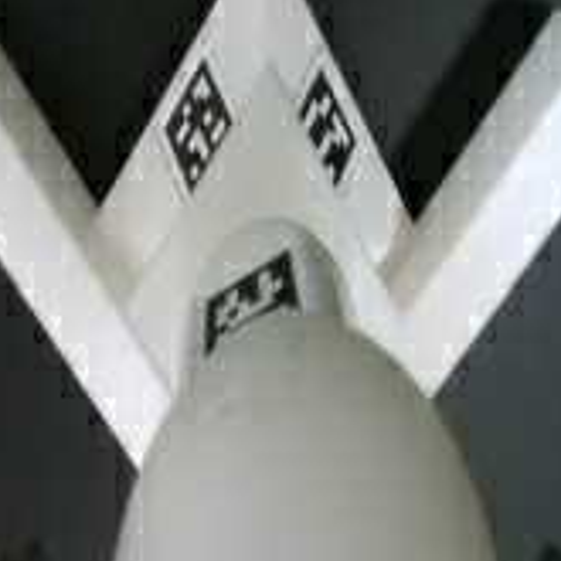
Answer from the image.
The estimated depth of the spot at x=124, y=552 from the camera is 2.9in.
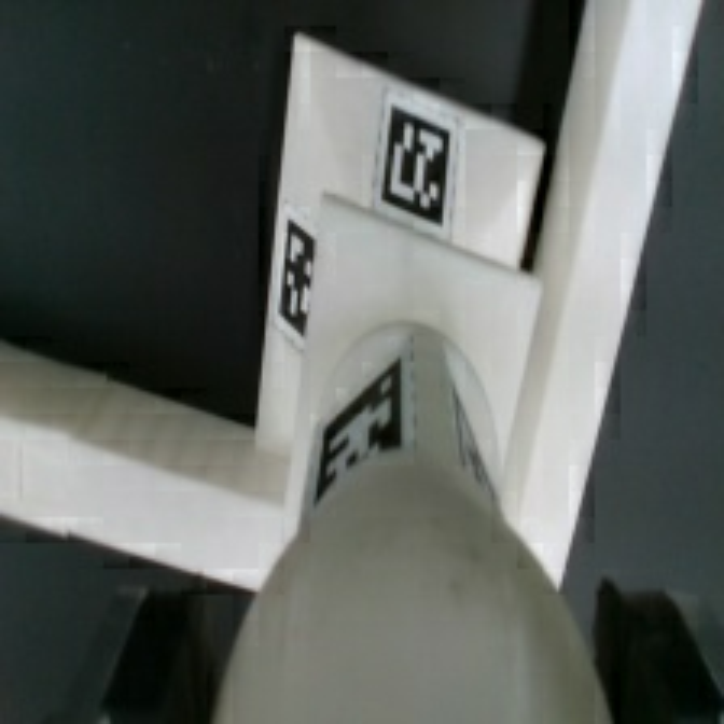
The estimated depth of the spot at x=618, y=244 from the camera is 6.2in.
